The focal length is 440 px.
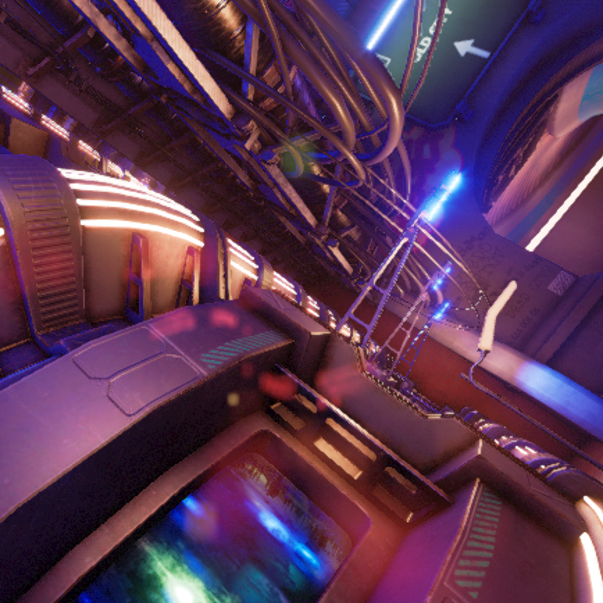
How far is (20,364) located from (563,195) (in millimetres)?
63694

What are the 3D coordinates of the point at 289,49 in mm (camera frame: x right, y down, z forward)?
(-194, -3027, 5792)

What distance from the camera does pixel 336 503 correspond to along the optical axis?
125 inches

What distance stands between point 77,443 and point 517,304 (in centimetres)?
2157

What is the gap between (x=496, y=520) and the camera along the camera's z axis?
281 centimetres

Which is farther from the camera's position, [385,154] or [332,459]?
[385,154]

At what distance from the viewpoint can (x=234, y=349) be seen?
10.3 feet

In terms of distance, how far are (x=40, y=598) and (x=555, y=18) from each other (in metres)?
28.2

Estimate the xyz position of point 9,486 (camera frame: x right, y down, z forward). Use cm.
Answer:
(-142, 90, 192)

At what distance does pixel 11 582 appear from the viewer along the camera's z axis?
78.0 inches

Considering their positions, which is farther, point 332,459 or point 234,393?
point 332,459

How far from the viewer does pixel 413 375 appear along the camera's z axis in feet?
77.2

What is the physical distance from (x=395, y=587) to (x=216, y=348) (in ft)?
5.97

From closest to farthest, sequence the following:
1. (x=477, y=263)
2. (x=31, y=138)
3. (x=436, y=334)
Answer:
(x=31, y=138)
(x=436, y=334)
(x=477, y=263)

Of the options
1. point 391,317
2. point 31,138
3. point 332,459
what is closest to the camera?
point 332,459

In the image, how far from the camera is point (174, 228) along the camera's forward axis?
14.4 feet

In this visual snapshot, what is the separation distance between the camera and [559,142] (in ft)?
165

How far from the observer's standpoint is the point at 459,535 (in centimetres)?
250

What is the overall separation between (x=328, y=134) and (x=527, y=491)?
17.6 ft

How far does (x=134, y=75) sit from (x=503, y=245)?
17627mm

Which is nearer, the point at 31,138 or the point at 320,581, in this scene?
the point at 320,581

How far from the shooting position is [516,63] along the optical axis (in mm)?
23142

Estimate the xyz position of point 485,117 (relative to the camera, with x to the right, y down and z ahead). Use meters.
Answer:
(8.35, -8.39, 23.03)
